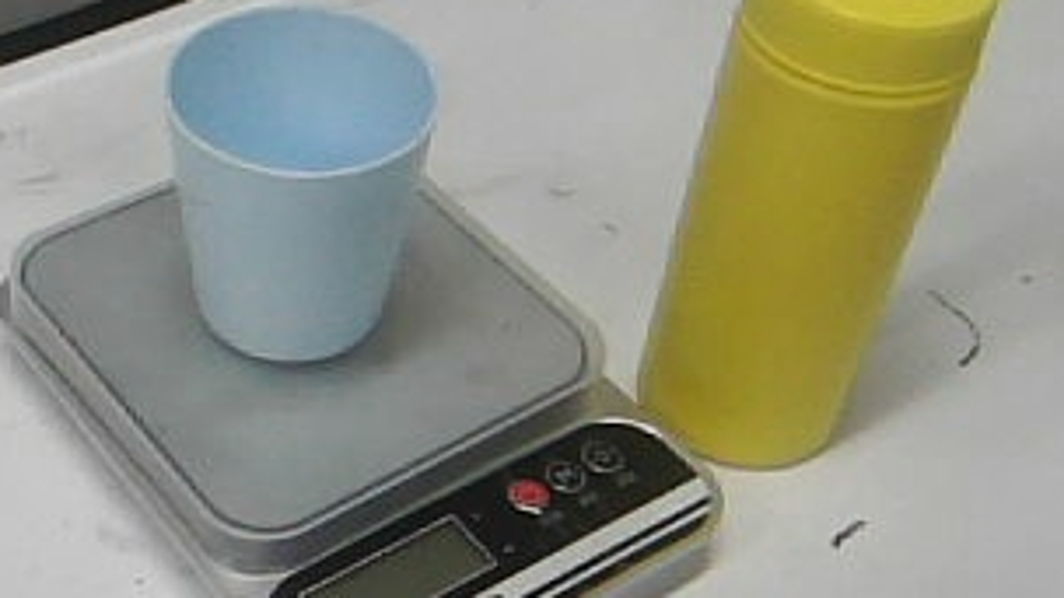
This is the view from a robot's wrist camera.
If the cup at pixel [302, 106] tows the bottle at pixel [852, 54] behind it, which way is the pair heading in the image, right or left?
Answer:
left
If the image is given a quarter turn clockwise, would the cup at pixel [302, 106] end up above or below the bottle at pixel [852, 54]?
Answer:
above
